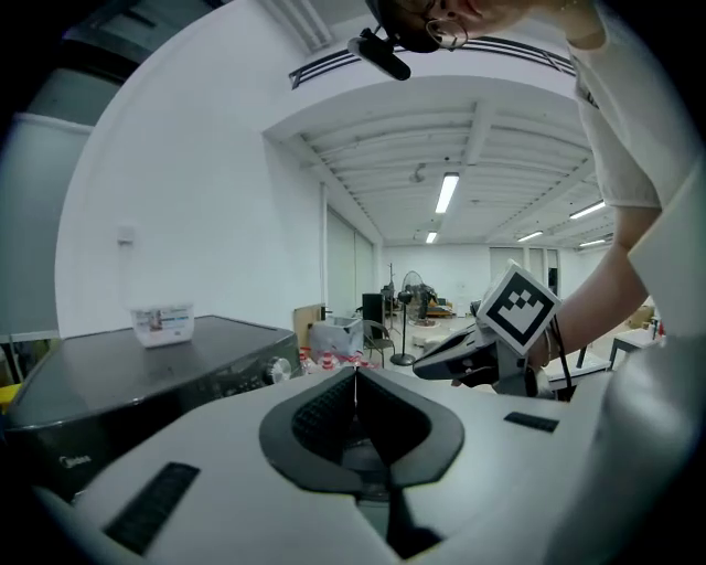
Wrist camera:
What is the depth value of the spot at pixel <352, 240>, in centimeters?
The camera sees the spot at pixel <352, 240> at a depth of 365 centimeters.
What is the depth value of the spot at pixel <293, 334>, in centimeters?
The camera sees the spot at pixel <293, 334> at a depth of 41 centimeters.
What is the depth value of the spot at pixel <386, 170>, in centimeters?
The camera sees the spot at pixel <386, 170> at a depth of 213 centimeters.
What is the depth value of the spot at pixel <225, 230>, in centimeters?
The camera sees the spot at pixel <225, 230> at a depth of 98 centimeters.
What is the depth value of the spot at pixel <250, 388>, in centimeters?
The camera sees the spot at pixel <250, 388> at a depth of 25 centimeters.
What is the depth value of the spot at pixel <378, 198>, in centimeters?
The camera sees the spot at pixel <378, 198> at a depth of 296 centimeters.
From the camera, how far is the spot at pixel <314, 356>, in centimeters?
The z-distance from the camera to the spot at pixel <314, 356> is 176 centimeters.
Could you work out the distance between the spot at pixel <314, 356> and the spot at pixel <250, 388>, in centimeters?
The real-world distance between the spot at pixel <314, 356> and the spot at pixel <250, 388> is approximately 165 centimeters.
